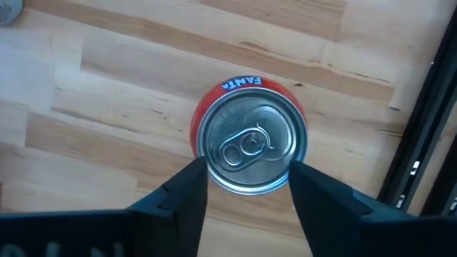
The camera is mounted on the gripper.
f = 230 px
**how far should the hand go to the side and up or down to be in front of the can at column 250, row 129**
0.2 centimeters to the left, 1.7 centimeters up

